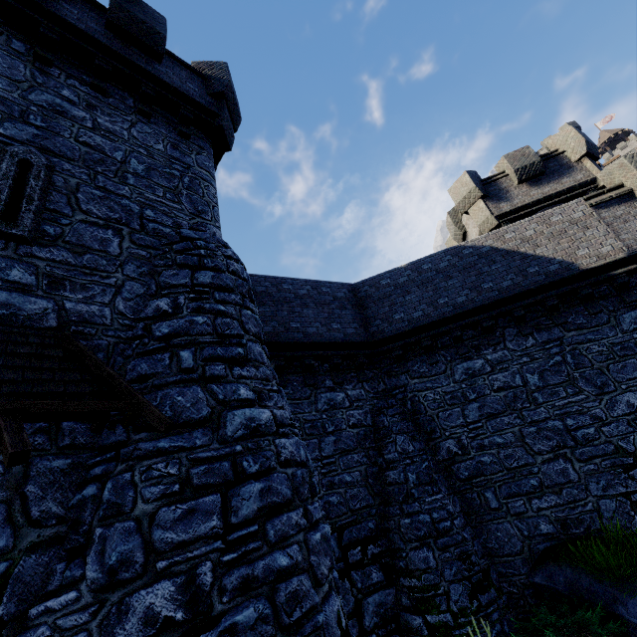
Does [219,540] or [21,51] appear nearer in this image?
[219,540]

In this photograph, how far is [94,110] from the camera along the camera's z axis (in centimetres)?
721

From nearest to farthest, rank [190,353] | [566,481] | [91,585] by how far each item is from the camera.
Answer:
[91,585] → [190,353] → [566,481]

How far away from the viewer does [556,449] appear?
8859 mm

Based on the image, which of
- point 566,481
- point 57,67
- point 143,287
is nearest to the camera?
point 143,287

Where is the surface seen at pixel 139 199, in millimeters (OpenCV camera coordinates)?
(-3830, -2550, 6828)

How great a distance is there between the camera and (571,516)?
8.24 metres

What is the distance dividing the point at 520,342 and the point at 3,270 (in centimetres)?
1242

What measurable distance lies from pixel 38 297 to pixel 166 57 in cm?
885

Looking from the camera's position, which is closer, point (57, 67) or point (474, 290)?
point (57, 67)

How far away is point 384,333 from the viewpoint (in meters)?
11.2

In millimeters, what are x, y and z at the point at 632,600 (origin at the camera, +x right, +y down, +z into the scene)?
(6255, 5620, 6344)

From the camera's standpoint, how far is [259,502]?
4.27 meters

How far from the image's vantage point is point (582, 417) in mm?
8953

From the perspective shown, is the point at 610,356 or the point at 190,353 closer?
the point at 190,353

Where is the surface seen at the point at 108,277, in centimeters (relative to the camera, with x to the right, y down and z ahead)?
(-365, -72, 555)

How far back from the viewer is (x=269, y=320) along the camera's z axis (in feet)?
32.2

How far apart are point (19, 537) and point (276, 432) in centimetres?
321

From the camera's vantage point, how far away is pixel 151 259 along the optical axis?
6.29 m

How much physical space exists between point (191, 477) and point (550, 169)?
20.4 m

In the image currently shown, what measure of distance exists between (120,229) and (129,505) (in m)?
4.88

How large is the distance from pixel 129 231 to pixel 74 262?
51.4 inches

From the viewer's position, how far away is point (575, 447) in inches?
344
